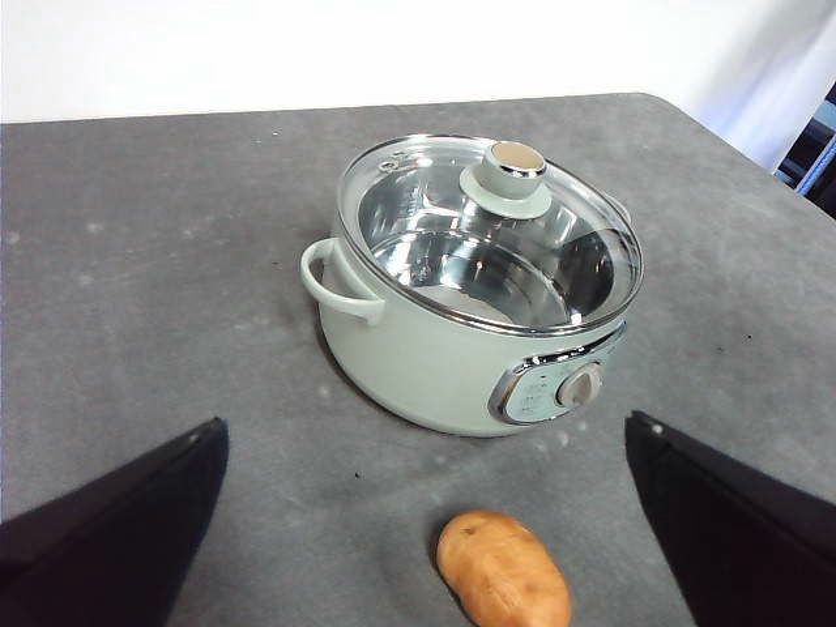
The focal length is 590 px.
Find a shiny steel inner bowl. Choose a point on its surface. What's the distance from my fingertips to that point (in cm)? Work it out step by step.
Where the fingertips would meet: pixel (427, 434), depth ~ 13.3 cm
Shiny steel inner bowl: pixel (483, 267), depth ~ 56.2 cm
Forward = object depth - fingertip depth = 56.2 - 13.3 = 42.9 cm
Right of the fingertips ~ 5.4 cm
Down from the fingertips ~ -7.2 cm
Total distance = sqrt(forward**2 + right**2 + down**2) = sqrt(42.9**2 + 5.4**2 + (-7.2)**2) = 43.8 cm
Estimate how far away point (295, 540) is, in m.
0.39
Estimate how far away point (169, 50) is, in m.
0.67
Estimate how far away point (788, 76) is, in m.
1.32
